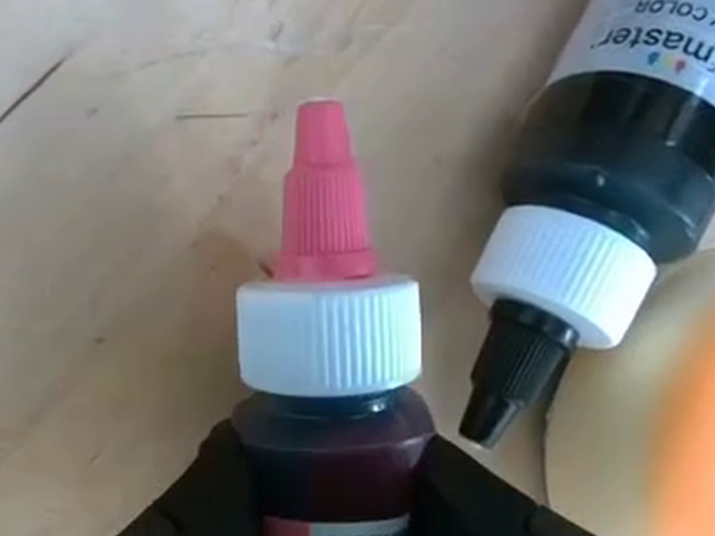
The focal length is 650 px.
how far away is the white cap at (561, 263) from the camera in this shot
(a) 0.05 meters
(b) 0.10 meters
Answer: (b) 0.10 meters
